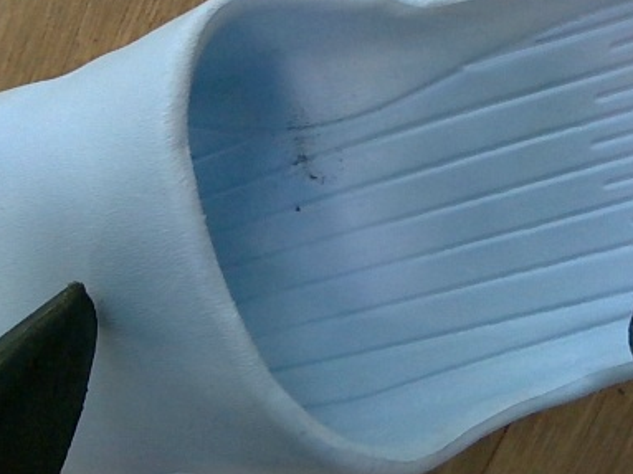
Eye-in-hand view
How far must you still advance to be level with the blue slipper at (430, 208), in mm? 38 mm.
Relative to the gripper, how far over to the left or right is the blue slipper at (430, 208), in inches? Right by 0.8 in.
